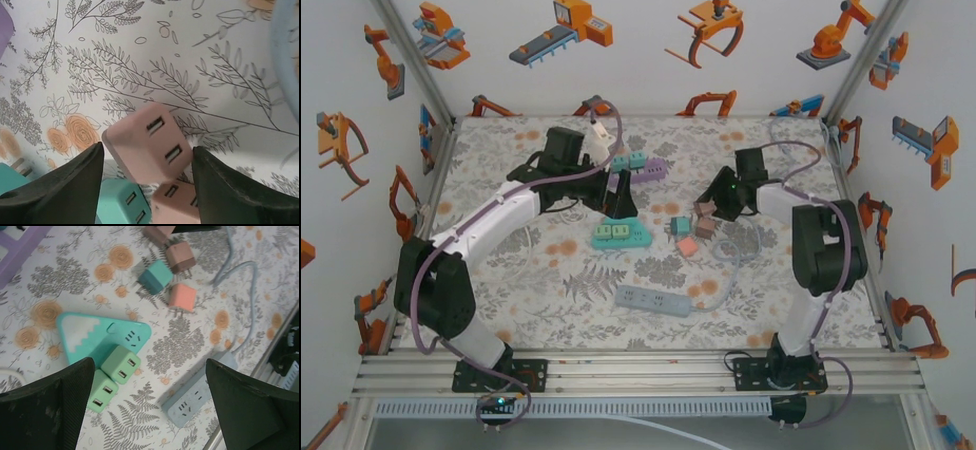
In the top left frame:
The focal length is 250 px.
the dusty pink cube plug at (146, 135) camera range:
13 cm.
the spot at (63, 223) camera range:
8 cm.
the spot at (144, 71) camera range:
15 cm.
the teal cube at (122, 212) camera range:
18 cm.
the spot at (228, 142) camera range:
14 cm.
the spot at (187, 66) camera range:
14 cm.
